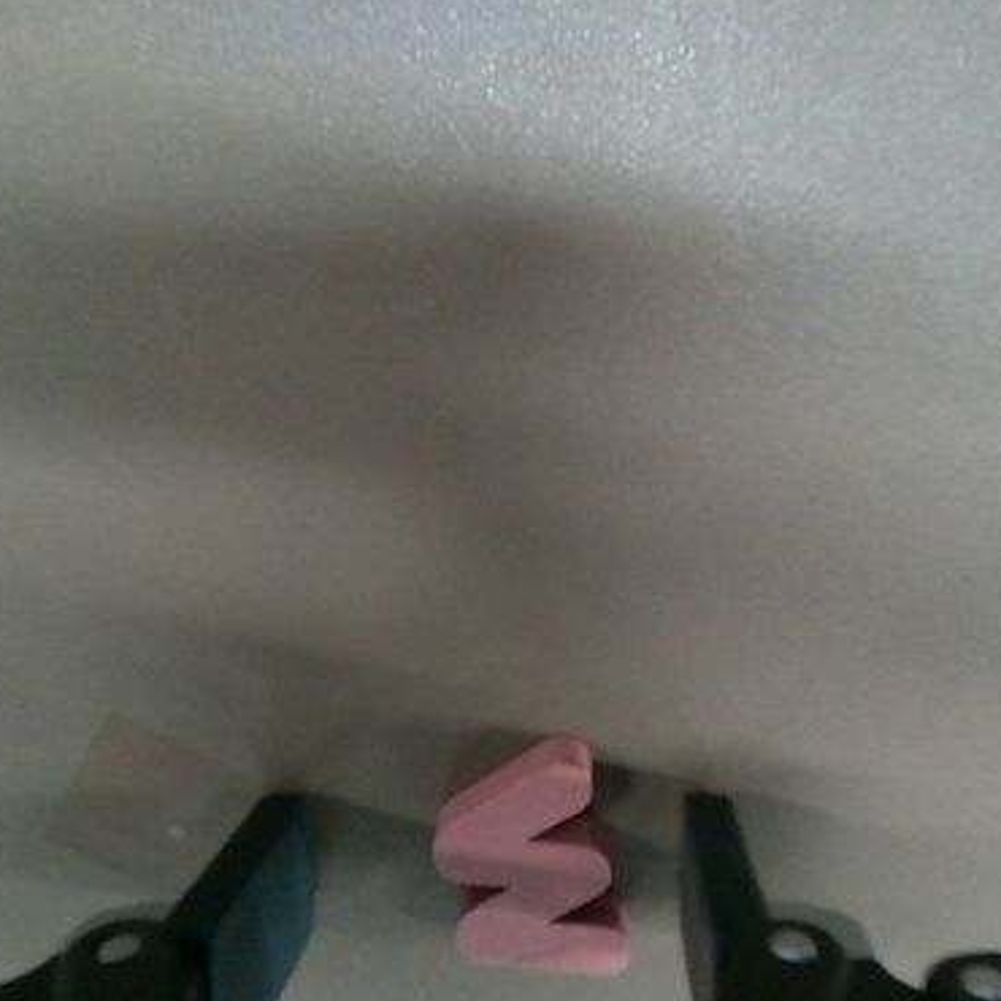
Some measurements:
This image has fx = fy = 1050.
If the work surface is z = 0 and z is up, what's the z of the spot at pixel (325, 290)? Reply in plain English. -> Its height is 0.0 cm.
